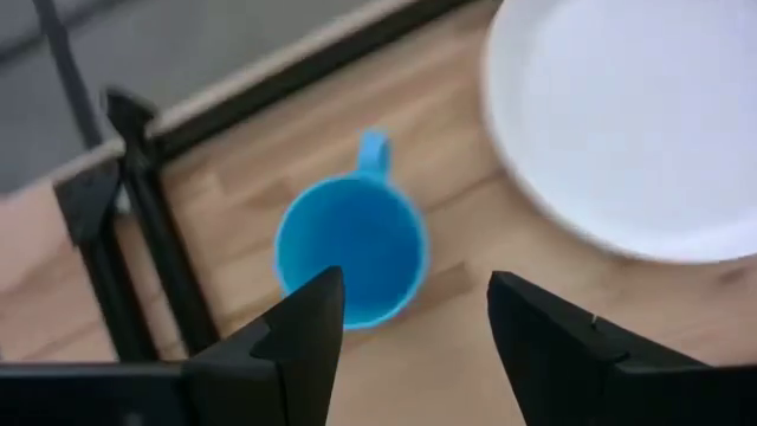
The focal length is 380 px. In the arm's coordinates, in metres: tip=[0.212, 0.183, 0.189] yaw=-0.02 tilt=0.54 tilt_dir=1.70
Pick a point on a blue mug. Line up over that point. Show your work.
Blue mug: pixel (353, 250)
Where the gripper would land: (417, 287)
Error right in the image ≈ -0.050 m
Error up in the image ≈ 0.028 m
Image right, in the arm's axes = (cos(yaw), sin(yaw)) = (cos(-0.02), sin(-0.02)) = (1.000, -0.020)
Image up, in the arm's axes = (-sin(yaw), cos(yaw)) = (0.020, 1.000)
Move = error right * image right + error up * image up = -0.050 * (1.000, -0.020) + 0.028 * (0.020, 1.000) = (-0.049, 0.029) m
New position = tip + move = (0.212, 0.183) + (-0.049, 0.029) = (0.163, 0.212) m
Distance to move = sqrt((-0.049)^2 + 0.029^2) = 0.057 m
Lined up to begin with (within 0.02 m)? 0.057 >= 0.02, so no
